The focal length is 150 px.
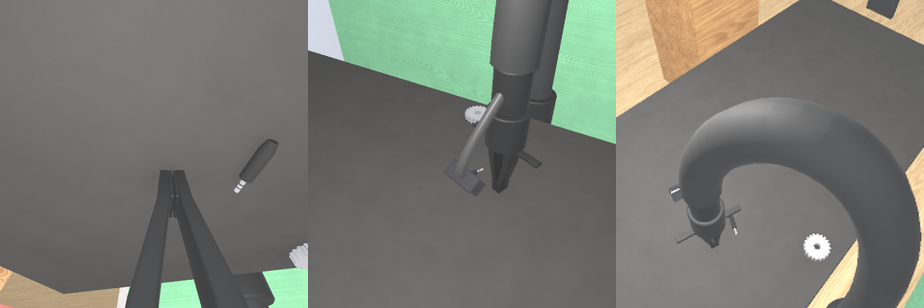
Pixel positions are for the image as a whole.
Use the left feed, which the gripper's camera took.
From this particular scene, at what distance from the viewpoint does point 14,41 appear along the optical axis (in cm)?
6.9

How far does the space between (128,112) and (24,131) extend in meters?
0.07

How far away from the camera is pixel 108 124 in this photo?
0.299 ft

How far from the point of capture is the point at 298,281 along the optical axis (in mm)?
394

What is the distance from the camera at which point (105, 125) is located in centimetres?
9.2

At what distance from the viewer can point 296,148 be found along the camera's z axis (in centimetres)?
9.9

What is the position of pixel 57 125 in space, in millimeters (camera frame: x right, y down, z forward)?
(-58, -16, 92)

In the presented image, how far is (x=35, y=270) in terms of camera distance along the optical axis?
0.728 feet

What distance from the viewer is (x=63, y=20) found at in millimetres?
65

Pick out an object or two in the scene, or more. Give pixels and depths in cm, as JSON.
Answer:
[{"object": "plug", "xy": [257, 163], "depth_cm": 9.6}]

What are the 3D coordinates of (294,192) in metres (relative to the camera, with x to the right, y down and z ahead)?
(0.116, 0.032, 0.124)

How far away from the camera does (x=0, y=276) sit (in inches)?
13.82

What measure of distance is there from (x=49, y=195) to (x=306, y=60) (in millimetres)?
187
